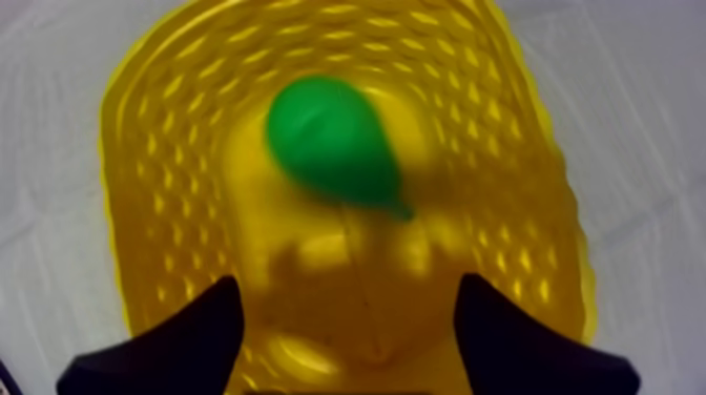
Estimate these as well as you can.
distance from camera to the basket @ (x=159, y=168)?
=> 7.1 inches
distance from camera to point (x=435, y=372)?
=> 8.7 inches
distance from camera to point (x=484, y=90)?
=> 7.5 inches
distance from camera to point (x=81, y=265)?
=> 9.1 inches
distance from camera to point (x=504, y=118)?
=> 7.0 inches
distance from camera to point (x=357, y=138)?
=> 9.3 inches
